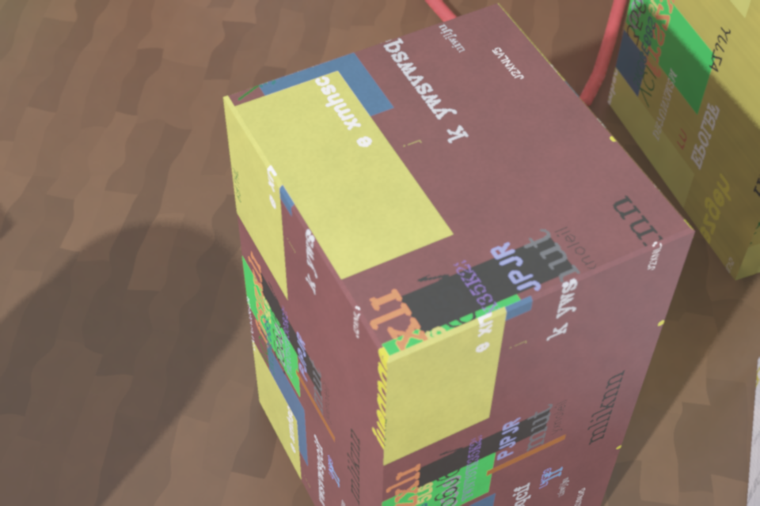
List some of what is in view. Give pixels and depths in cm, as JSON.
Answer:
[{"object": "box", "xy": [447, 271], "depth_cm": 24.1}]

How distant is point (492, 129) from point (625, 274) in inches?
1.70

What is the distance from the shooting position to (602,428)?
304 millimetres

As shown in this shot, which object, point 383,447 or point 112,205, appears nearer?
point 383,447

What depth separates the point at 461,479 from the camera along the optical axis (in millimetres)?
286

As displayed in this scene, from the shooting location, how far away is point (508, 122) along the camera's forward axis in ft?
0.874

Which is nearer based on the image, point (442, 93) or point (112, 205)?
point (442, 93)

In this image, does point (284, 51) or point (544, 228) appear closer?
point (544, 228)

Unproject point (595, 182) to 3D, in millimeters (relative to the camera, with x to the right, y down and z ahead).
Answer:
(45, -15, 256)

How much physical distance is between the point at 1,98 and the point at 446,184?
0.822 ft

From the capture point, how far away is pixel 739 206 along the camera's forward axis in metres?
0.387

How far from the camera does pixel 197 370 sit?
38.0 centimetres

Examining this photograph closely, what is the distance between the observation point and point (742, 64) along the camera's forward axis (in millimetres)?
362

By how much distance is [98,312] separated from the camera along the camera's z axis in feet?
1.287

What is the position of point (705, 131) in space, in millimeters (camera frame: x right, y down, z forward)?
(104, -39, 393)

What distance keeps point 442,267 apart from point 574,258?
0.086 feet

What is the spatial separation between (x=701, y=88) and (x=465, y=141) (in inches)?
6.02

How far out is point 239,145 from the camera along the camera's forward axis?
27.3cm
